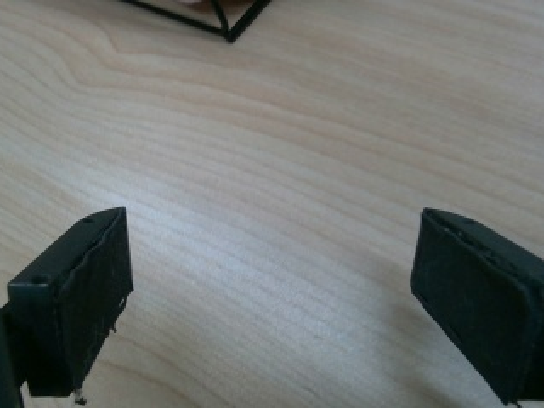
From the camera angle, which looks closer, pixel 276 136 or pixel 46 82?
pixel 276 136

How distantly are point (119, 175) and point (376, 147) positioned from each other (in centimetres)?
10.0

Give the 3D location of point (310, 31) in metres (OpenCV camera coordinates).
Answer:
(0.017, -0.081, 0.174)

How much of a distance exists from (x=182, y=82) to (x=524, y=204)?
0.139m

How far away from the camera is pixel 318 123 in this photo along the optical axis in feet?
0.481

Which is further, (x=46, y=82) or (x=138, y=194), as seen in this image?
(x=46, y=82)

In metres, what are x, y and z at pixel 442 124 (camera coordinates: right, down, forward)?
(0.063, -0.029, 0.143)

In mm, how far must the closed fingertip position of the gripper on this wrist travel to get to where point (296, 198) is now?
23

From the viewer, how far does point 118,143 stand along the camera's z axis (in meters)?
0.151

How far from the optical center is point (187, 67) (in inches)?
6.63

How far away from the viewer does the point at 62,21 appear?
19.1 centimetres

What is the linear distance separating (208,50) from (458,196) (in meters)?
0.124

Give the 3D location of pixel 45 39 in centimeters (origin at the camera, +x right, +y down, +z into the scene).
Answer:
(-12.1, -8.7, 18.5)

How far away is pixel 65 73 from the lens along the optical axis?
17.2 centimetres

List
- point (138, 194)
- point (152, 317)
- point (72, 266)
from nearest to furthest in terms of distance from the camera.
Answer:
1. point (72, 266)
2. point (152, 317)
3. point (138, 194)

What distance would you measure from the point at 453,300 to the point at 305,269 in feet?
0.154

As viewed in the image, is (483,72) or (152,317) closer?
(152,317)

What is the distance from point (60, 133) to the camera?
0.155 metres

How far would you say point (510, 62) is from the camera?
0.158m

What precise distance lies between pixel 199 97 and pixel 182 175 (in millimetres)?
41

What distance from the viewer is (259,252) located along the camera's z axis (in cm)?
12.4

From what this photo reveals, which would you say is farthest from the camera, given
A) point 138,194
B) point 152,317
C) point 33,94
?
point 33,94

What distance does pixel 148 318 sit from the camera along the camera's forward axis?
115 millimetres

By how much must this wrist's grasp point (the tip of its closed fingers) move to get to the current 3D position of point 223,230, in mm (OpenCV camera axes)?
(-16, 3, 15)

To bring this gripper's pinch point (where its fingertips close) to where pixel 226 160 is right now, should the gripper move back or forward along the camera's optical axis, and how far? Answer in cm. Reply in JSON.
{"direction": "forward", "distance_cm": 2.8}

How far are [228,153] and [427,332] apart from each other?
89 millimetres

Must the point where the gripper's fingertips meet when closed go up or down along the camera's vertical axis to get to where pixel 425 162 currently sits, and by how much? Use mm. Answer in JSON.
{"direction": "up", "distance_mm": 21}
